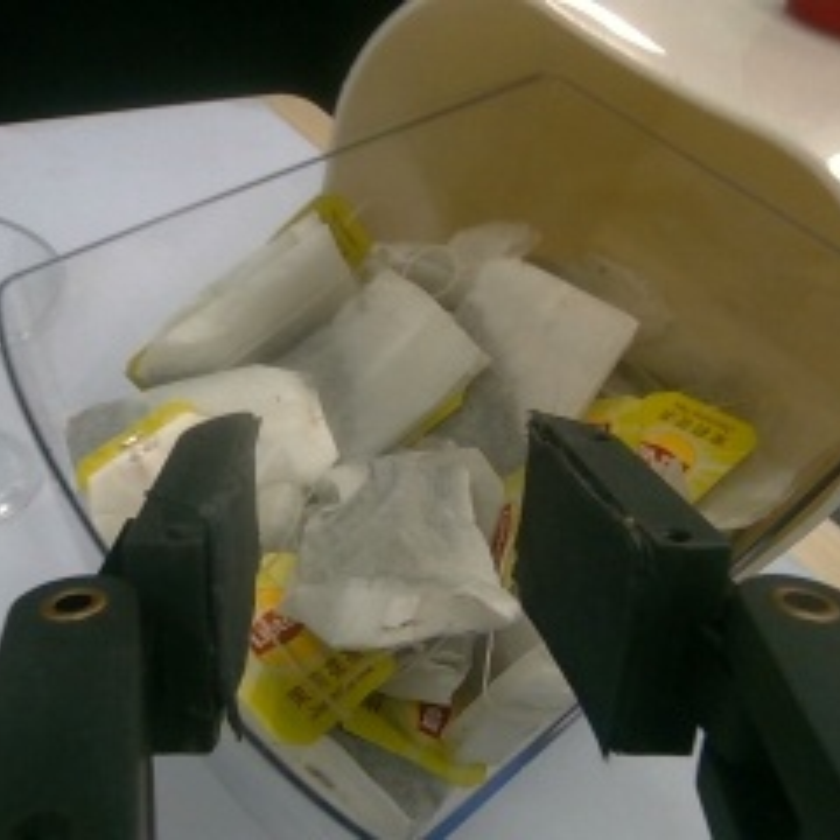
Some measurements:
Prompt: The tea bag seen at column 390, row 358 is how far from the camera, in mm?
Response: Approximately 175 mm.

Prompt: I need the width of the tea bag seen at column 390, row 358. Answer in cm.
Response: Looks like 3.7 cm.

